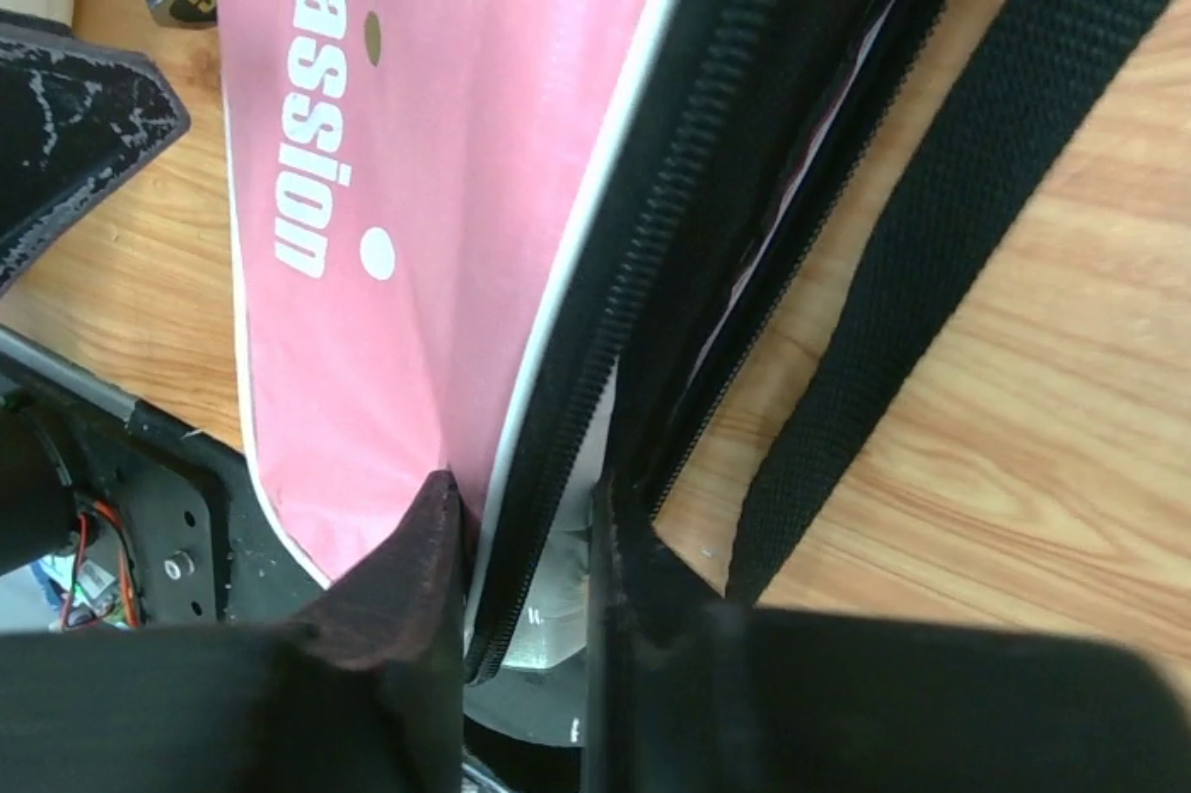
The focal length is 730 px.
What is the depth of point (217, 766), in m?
0.037
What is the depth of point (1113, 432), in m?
0.116
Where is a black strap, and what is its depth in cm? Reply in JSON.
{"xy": [939, 239], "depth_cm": 11.9}
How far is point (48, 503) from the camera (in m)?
0.273
